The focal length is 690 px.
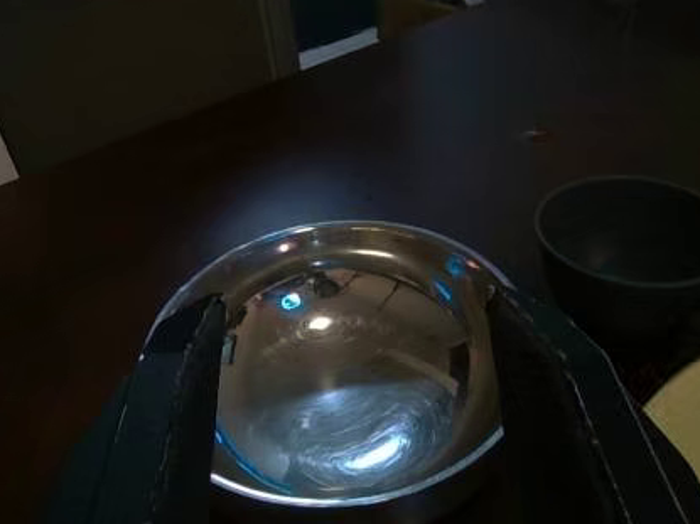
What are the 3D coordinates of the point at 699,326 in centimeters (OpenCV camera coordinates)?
(16.8, 3.0, 34.8)

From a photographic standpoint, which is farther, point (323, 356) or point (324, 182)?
point (324, 182)

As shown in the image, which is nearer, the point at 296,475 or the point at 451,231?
the point at 296,475

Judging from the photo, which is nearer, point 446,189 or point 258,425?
point 258,425

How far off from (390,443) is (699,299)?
0.497ft

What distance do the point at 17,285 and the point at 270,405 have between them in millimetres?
233

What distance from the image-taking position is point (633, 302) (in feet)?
1.055

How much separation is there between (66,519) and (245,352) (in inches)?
10.91

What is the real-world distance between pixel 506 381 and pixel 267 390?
243mm

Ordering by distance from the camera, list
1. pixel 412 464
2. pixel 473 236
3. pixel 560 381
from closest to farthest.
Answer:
1. pixel 560 381
2. pixel 412 464
3. pixel 473 236

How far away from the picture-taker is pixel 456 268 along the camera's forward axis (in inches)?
13.22

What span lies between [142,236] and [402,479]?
0.282 m

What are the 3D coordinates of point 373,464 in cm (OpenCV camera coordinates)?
(1.0, 8.5, 29.7)

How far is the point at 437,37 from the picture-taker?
0.727 meters

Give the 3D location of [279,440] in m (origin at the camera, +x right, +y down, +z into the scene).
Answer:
(-0.032, 0.079, 0.312)

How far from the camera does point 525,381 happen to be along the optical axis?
0.094 metres

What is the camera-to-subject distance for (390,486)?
11.17 inches

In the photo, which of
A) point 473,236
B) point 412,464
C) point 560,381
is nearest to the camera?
point 560,381

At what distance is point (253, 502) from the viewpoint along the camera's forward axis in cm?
26.0

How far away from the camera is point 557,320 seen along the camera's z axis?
94 mm

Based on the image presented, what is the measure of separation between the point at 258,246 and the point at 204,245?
11.6 centimetres

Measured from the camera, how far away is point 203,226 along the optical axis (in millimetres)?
491

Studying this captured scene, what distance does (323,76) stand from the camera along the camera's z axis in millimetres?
690
